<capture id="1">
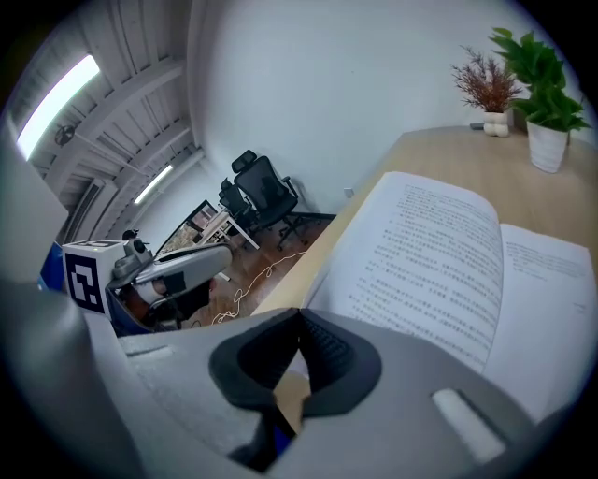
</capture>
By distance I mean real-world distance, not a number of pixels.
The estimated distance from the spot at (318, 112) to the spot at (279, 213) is 1.04 m.
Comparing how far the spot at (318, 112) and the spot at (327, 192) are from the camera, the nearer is the spot at (318, 112).
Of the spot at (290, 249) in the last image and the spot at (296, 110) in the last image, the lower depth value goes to the spot at (296, 110) in the last image.
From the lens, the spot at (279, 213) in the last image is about 1.56 m away.
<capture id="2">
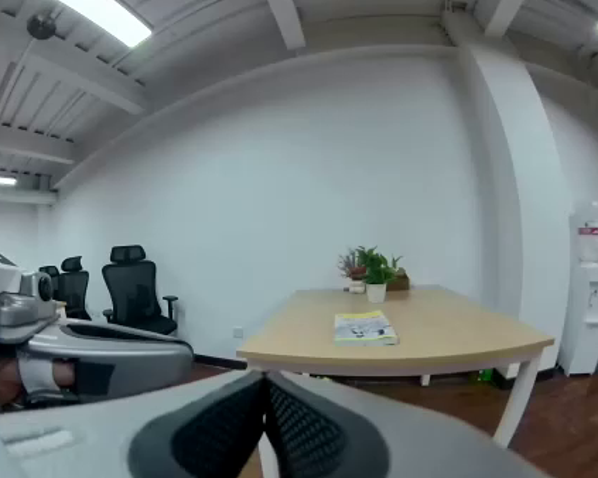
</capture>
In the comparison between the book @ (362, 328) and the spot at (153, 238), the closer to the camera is the book @ (362, 328).
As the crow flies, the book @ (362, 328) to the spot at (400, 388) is 1.14 m.
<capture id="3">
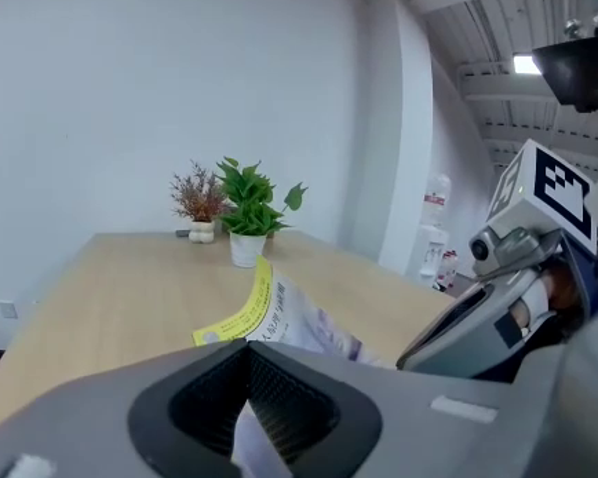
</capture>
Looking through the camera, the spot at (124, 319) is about 0.25 m away.
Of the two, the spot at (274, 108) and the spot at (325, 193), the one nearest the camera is the spot at (274, 108).
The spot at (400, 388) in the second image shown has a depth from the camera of 1.30 m.
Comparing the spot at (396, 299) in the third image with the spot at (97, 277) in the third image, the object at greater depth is the spot at (396, 299) in the third image.
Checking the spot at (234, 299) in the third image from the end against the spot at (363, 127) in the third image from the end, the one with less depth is the spot at (363, 127) in the third image from the end.
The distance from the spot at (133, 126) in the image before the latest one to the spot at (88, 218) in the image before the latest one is 1.50 m.
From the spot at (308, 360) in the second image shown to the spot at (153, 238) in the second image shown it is 2.06 m.
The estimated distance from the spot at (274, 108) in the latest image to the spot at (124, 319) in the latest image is 1.08 m.
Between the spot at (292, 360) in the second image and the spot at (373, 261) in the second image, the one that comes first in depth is the spot at (292, 360) in the second image.
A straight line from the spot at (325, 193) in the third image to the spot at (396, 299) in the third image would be 0.88 m long.
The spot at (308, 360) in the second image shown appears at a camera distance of 0.53 m.
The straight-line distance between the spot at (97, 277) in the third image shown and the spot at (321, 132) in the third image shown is 1.26 m.
